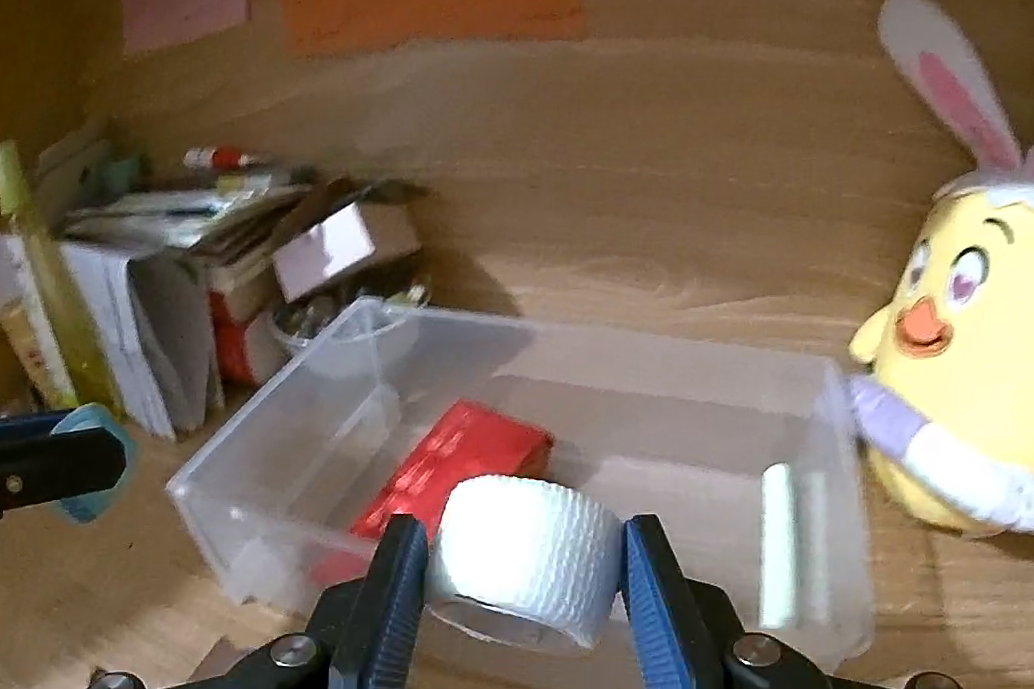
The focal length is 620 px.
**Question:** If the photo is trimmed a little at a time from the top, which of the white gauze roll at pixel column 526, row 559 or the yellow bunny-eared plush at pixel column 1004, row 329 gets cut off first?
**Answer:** the yellow bunny-eared plush

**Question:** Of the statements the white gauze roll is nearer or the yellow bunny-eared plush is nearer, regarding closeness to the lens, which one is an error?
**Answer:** the yellow bunny-eared plush is nearer

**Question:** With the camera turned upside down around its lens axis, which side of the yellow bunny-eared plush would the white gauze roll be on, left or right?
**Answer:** right

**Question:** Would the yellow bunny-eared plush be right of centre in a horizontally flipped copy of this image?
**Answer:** no

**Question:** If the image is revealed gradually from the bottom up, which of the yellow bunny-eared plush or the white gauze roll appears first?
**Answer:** the white gauze roll

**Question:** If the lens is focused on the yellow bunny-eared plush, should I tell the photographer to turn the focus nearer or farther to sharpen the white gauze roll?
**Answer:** nearer

